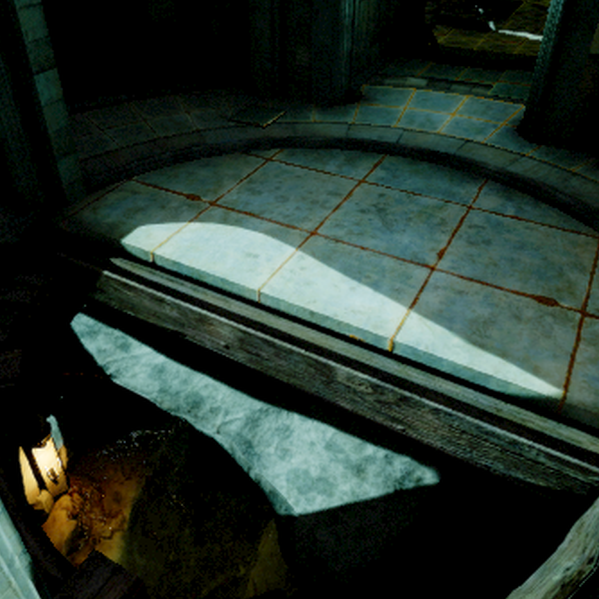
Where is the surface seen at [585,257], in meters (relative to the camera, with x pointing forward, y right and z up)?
(7.21, 3.42, 0.55)

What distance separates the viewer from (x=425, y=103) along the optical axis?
10.9 metres

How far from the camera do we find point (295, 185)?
8.56 metres

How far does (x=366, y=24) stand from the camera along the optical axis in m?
11.4

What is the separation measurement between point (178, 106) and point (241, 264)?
537 centimetres

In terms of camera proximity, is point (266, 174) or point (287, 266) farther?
point (266, 174)

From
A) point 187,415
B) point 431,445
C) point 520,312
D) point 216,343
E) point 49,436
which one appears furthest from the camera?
point 49,436

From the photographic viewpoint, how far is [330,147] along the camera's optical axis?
31.2 feet

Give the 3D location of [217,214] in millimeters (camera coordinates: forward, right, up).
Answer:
(7925, -1170, 1222)

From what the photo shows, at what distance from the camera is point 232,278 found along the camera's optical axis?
681 centimetres

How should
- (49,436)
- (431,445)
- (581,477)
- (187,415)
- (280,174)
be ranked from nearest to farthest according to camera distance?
(581,477), (431,445), (187,415), (280,174), (49,436)

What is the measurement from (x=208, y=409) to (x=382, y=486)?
2464 millimetres

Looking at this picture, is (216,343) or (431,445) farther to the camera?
(216,343)

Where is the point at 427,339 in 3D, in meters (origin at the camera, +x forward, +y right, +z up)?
(6.08, 1.29, -0.38)

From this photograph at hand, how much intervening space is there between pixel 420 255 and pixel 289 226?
1.75 m

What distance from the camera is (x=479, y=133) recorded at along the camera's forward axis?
32.2 feet

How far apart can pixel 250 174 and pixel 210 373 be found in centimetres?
314

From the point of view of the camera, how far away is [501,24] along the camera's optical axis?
20901mm

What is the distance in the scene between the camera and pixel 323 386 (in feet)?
20.7

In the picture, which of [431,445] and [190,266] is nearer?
[431,445]

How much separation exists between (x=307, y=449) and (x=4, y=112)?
568cm

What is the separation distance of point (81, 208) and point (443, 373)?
544 cm

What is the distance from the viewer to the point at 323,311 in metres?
6.39
